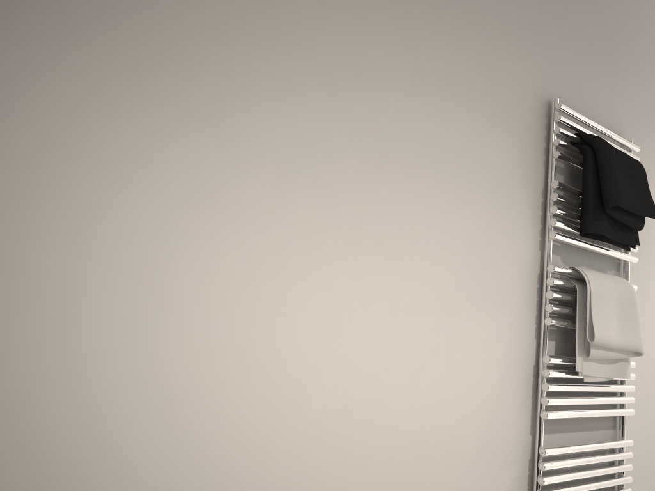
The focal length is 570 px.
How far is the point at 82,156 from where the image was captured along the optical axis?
0.82 m

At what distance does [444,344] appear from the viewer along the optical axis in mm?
1275

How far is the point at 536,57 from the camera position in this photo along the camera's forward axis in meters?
1.57

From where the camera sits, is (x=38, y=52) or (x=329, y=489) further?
(x=329, y=489)

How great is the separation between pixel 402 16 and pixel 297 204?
1.70ft

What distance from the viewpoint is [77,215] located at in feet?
2.68

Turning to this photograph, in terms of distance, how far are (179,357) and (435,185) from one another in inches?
27.1

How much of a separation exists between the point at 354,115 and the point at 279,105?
0.18 m

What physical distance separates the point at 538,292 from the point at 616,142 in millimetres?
661

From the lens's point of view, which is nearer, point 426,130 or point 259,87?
point 259,87

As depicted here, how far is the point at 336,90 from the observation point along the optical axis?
1.12 m

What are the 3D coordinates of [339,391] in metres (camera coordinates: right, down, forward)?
(0.02, 0.32, 1.09)

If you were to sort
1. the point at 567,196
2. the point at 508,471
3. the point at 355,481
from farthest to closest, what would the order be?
the point at 567,196 > the point at 508,471 > the point at 355,481

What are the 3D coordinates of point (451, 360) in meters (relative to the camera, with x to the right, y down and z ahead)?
(0.28, 0.30, 1.29)

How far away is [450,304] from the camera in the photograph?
1.29 meters

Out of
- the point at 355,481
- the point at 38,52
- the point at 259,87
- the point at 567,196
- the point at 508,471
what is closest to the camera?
the point at 38,52

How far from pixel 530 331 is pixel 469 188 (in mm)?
427

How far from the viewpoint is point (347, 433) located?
1093 millimetres

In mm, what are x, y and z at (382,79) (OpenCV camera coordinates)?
(118, -313, 1204)

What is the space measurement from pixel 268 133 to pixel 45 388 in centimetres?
54

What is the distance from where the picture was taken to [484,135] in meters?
1.41

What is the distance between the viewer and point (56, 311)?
0.79 m

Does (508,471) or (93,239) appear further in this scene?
(508,471)
